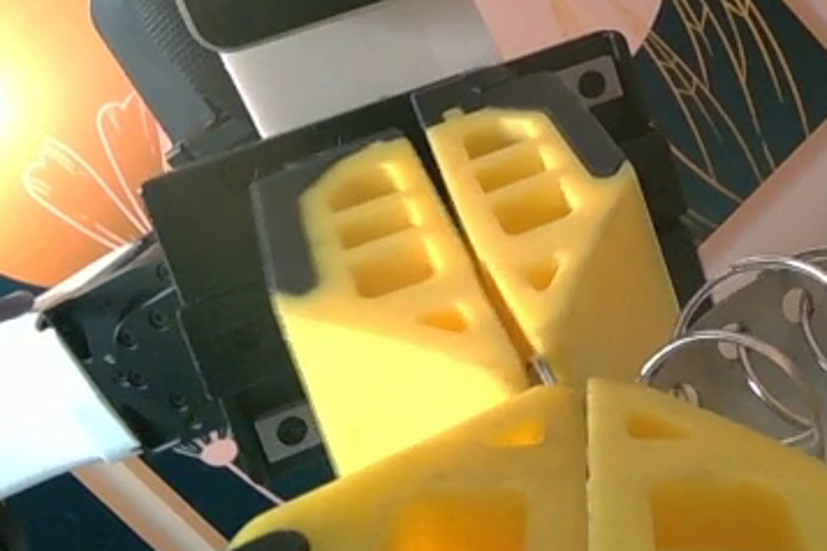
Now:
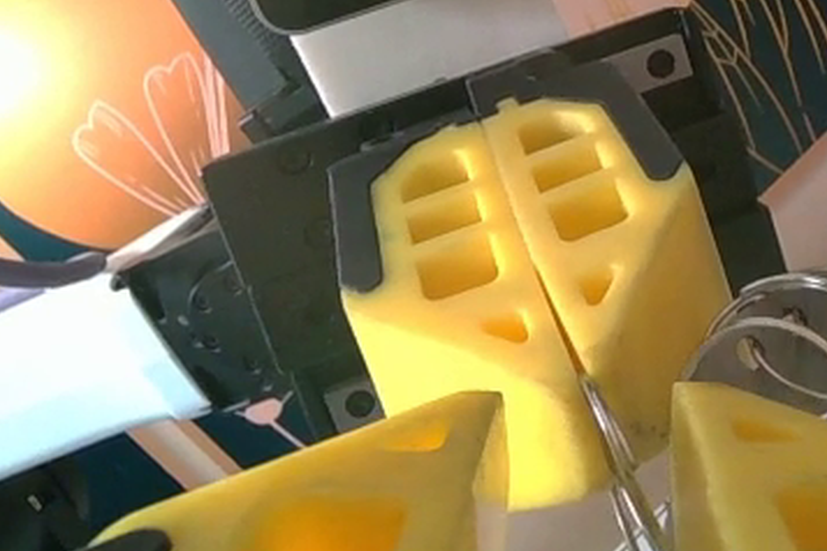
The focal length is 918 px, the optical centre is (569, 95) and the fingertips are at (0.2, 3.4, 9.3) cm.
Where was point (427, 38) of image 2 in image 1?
[361, 56]
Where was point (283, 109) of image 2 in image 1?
[213, 143]
